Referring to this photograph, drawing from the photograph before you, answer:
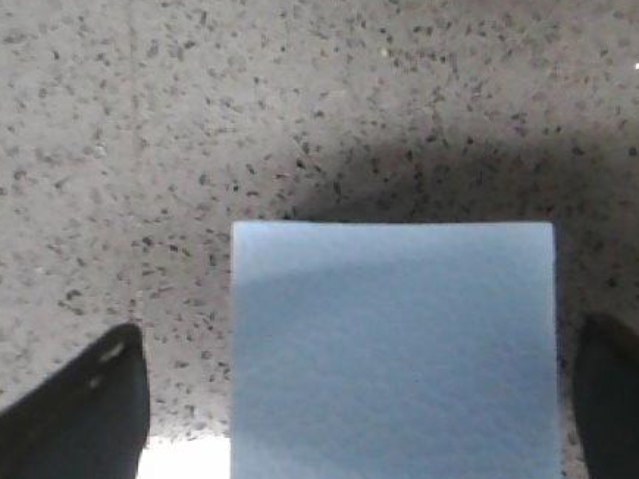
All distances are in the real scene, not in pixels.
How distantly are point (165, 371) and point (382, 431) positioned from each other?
8.1 cm

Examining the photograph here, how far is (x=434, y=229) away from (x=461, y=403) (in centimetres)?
3.2

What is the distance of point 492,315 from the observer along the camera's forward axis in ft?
0.437

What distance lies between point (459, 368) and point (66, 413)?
7.0 centimetres

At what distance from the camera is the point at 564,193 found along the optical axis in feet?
0.630

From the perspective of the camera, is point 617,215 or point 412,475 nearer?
point 412,475

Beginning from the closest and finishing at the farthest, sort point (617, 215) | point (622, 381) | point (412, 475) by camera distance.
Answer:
point (622, 381)
point (412, 475)
point (617, 215)

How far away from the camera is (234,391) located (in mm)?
136

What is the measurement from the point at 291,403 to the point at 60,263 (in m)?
0.092

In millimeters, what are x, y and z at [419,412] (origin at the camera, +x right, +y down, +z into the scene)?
(18, 31, 134)

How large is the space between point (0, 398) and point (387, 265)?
12.0 centimetres

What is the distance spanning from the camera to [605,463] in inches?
4.17

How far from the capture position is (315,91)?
195 millimetres

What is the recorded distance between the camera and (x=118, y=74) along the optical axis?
19.8cm

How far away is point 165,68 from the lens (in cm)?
19.7

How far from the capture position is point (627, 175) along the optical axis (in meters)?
0.191

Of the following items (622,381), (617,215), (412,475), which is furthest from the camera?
(617,215)

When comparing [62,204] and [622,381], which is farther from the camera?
[62,204]

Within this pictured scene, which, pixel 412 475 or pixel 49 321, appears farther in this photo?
pixel 49 321

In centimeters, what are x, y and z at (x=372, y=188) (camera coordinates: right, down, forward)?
(1.4, -1.4, 19.4)

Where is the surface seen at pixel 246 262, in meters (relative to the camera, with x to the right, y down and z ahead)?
(-0.014, 0.004, 0.136)

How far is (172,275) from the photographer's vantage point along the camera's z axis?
0.646ft
